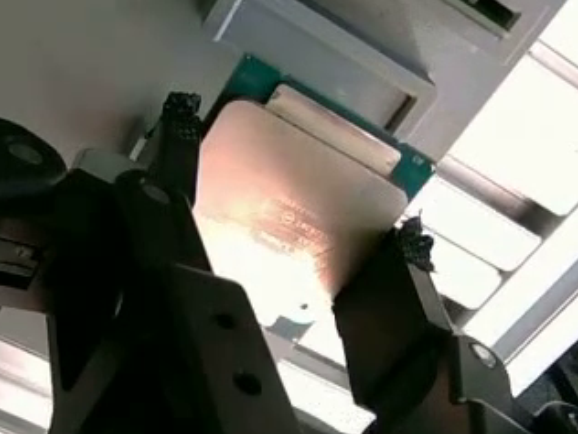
(1) depth check: the point at (x=64, y=385) vs the point at (x=524, y=169), which is farther
Solution: the point at (x=524, y=169)
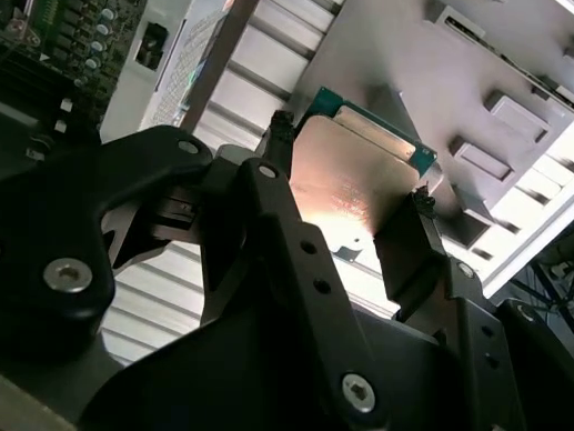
(2) depth check: the point at (x=83, y=91) vs the point at (x=569, y=251), which is farther
Solution: the point at (x=569, y=251)
